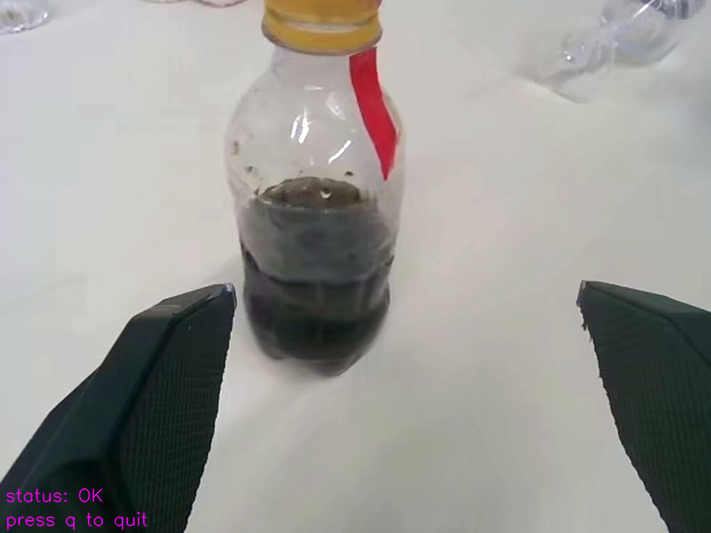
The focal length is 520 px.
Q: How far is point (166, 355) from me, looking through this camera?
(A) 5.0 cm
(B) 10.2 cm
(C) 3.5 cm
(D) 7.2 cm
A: D
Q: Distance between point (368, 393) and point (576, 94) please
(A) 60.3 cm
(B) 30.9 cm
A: B
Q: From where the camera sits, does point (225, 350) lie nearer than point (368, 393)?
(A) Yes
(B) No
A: A
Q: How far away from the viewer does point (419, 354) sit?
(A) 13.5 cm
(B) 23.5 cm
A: B
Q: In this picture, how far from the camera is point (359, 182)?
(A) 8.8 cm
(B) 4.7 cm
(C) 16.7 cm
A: C
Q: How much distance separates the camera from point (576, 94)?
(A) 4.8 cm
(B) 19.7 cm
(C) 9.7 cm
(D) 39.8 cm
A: D
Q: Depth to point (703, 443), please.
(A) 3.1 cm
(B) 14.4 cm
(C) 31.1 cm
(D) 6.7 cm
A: D
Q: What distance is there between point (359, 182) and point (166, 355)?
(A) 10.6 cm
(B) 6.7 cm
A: A
